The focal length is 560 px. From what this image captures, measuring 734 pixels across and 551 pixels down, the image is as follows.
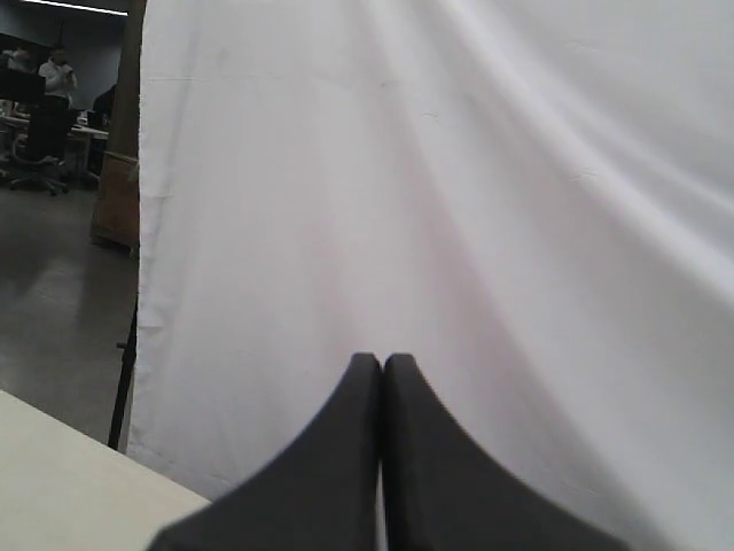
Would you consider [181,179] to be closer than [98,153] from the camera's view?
Yes

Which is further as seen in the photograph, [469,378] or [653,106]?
[469,378]

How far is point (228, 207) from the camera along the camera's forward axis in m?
0.949

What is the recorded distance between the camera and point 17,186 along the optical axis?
5.854 meters

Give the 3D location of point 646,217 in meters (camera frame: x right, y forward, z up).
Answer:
(0.349, 0.709, 0.045)

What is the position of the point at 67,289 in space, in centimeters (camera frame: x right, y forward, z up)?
(-208.5, 398.2, -25.3)

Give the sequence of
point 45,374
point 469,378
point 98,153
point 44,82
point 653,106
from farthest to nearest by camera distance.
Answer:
point 98,153
point 44,82
point 45,374
point 469,378
point 653,106

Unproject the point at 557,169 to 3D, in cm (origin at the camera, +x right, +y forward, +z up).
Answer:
(25.0, 74.0, 11.0)

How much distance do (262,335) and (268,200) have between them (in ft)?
0.754

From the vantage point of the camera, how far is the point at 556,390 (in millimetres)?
754

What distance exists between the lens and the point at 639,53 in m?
0.712

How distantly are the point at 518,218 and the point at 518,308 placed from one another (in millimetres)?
122

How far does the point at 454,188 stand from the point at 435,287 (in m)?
0.144

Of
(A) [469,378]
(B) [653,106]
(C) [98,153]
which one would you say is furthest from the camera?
(C) [98,153]

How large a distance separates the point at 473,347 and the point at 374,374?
2.366 ft

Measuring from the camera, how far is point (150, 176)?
1.002 meters

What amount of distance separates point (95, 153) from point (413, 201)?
5977 millimetres

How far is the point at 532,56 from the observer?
76.1cm

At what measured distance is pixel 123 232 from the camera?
4600mm

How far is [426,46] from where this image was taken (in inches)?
31.55

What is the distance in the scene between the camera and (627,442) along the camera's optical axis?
28.88 inches

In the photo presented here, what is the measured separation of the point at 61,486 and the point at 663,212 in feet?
2.784

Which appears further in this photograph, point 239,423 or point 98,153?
point 98,153
